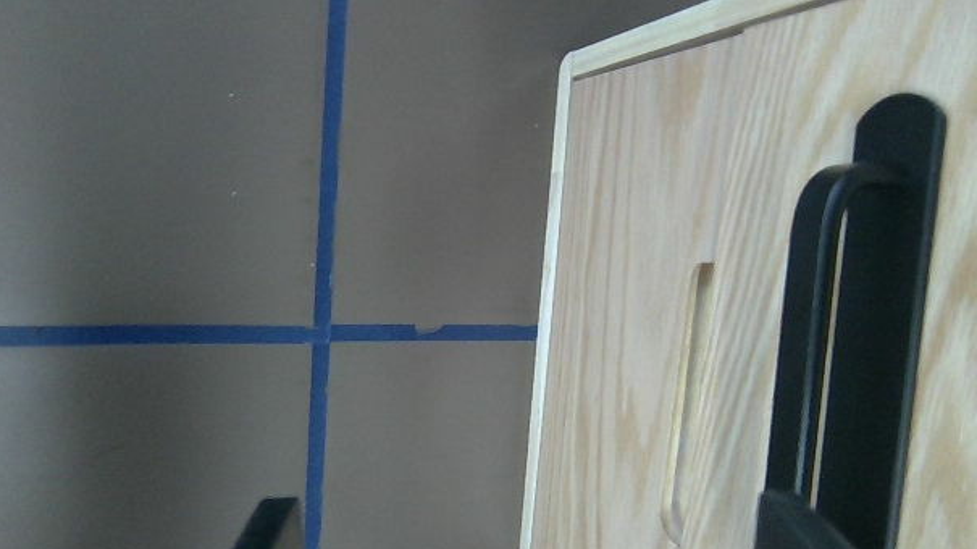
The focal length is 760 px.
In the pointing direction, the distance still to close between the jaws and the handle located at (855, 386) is 7.7 centimetres.
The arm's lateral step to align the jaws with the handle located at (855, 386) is 10.3 centimetres to the right.
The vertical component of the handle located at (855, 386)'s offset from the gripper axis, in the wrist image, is 0.7 centimetres up.
